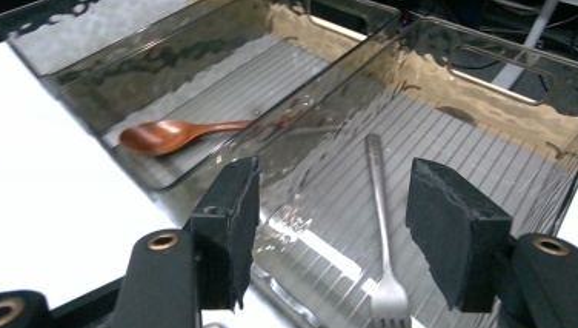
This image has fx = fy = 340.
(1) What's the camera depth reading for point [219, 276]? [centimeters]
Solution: Around 7 centimetres
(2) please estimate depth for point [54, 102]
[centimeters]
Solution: Around 39 centimetres
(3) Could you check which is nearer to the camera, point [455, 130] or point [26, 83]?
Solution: Point [455, 130]
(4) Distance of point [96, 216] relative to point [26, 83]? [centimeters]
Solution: Around 25 centimetres
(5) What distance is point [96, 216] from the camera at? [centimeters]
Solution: Around 28 centimetres
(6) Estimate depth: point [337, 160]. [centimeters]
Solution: Around 29 centimetres
